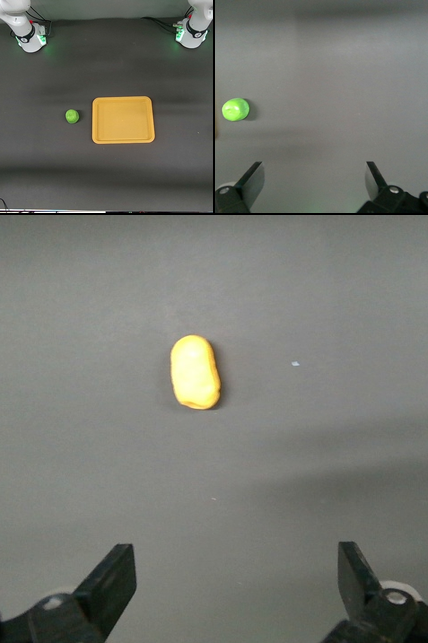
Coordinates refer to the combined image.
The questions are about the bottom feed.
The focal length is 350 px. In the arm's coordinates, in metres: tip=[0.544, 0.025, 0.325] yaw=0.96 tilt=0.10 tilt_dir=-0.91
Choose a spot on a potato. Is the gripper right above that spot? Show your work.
Potato: at (196, 372)
Spot straight below the gripper: (258, 436)
Offset right in the image ≈ -0.073 m
Offset up in the image ≈ 0.090 m
Image right, in the arm's axes = (cos(yaw), sin(yaw)) = (cos(0.96), sin(0.96)) = (0.574, 0.819)
Image up, in the arm's axes = (-sin(yaw), cos(yaw)) = (-0.819, 0.574)
Move = offset right · image right + offset up · image up = -0.073 · (0.574, 0.819) + 0.090 · (-0.819, 0.574) = (-0.116, -0.008) m
Goal = tip + move = (0.544, 0.025) + (-0.116, -0.008) = (0.428, 0.017) m
Length of the move = √((-0.116)² + (-0.008)²) = 0.116 m
Lined up (within 0.02 m)? 0.116 ≥ 0.02, so no
